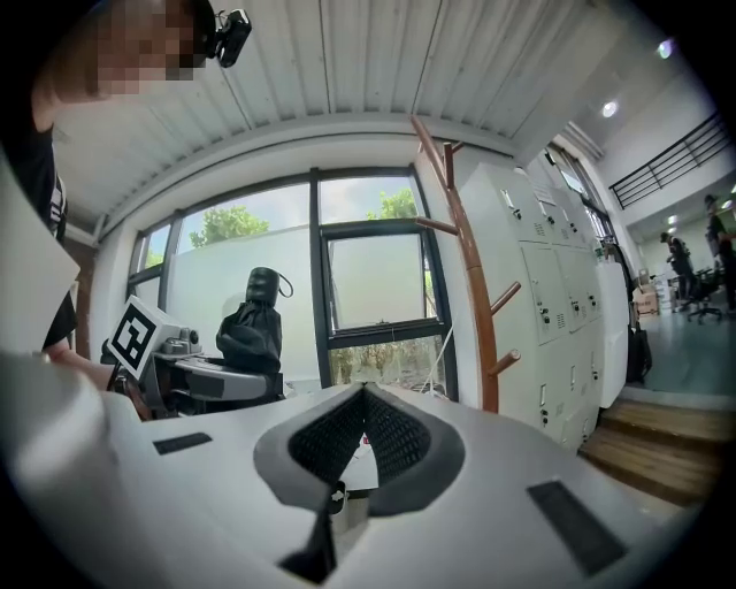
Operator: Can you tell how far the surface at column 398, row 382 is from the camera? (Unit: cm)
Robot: 123.9 centimetres.
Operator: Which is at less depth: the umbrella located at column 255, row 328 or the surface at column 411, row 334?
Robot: The umbrella located at column 255, row 328.
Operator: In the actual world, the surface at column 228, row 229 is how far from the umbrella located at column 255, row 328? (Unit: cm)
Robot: 173.0 centimetres.
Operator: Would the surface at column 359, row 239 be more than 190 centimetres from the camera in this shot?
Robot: No.
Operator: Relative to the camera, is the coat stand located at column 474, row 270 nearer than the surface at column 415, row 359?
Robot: Yes.
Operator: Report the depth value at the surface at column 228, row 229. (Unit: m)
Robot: 1.283 metres.
